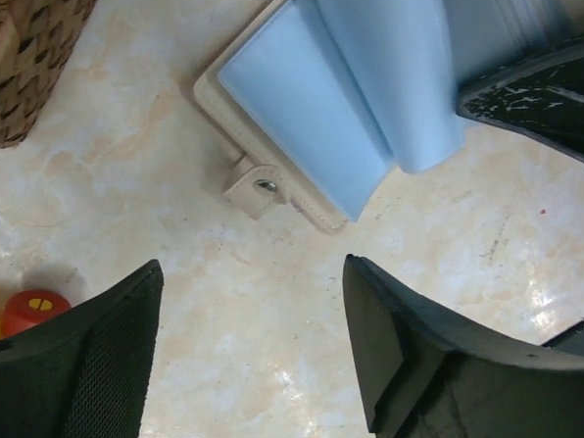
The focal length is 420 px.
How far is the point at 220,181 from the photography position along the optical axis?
7.92 inches

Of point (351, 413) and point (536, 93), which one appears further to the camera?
point (351, 413)

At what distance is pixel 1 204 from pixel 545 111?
0.222 meters

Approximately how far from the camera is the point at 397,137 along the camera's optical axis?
0.197 metres

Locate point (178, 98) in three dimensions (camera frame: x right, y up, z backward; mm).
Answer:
(-50, 53, -184)

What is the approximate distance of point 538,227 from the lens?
0.902ft

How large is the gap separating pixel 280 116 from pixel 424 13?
2.73 inches

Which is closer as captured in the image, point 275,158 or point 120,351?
point 120,351

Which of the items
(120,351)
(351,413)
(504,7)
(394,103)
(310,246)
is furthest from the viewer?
(351,413)

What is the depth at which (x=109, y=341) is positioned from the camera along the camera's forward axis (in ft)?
0.301

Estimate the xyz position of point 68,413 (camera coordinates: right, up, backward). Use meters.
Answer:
(-0.040, -0.035, -0.073)

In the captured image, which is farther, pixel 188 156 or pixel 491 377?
pixel 188 156

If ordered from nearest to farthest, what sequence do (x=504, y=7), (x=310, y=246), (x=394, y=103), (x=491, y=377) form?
(x=491, y=377)
(x=504, y=7)
(x=394, y=103)
(x=310, y=246)

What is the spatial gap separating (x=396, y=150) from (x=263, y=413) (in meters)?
0.169

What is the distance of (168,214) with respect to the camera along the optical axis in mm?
197

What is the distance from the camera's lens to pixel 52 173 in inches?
6.92

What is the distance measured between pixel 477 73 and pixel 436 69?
0.055 ft

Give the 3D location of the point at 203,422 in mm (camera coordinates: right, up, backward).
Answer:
(-51, -117, -240)

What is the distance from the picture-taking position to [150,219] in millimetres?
196

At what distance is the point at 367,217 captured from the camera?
9.18 inches

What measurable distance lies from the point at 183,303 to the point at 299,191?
8.2 cm

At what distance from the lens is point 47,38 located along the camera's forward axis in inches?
4.64
